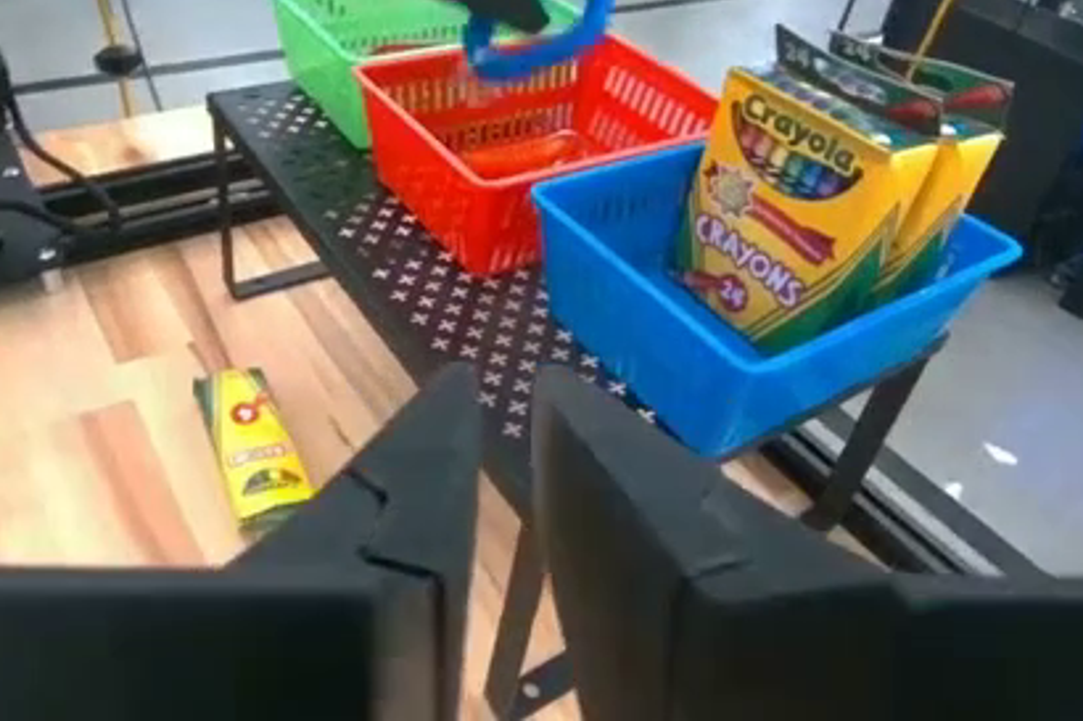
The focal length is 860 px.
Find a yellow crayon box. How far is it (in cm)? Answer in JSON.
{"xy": [812, 170], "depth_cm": 30.0}
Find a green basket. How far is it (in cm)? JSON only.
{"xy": [349, 11], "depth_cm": 49.7}
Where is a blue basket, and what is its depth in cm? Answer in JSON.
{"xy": [725, 392], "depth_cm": 26.0}
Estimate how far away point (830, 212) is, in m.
0.30
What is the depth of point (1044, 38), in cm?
204.2
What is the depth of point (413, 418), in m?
0.09
